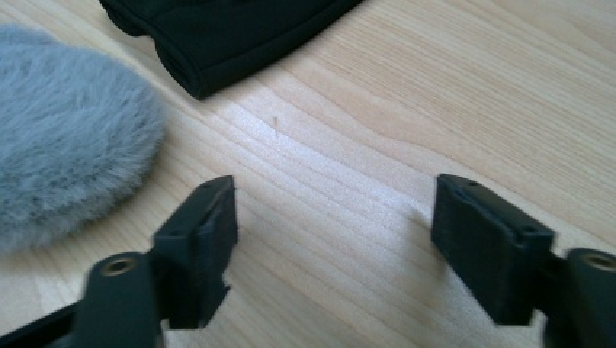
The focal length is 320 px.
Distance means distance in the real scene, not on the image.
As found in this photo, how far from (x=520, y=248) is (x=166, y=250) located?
70 millimetres

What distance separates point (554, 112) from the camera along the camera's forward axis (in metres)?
0.13

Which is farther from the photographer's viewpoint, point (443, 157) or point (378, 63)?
point (378, 63)

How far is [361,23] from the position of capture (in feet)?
0.51

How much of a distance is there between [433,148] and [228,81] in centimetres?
8.8

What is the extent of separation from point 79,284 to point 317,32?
13.9cm

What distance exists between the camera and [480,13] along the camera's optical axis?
159mm

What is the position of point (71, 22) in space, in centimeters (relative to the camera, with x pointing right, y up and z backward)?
(-11.5, 7.5, -15.3)

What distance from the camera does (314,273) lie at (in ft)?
0.33

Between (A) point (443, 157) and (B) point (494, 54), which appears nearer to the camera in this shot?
(A) point (443, 157)

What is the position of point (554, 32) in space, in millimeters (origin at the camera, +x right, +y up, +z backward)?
(121, 70, -154)

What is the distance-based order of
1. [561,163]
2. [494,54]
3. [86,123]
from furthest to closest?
1. [494,54]
2. [561,163]
3. [86,123]

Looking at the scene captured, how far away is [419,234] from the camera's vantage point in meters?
0.11

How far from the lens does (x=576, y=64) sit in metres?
0.14

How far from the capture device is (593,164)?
12.1 centimetres

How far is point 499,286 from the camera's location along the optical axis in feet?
0.22

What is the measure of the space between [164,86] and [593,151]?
17.8cm

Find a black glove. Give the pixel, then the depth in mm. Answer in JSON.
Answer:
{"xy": [224, 34], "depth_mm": 134}
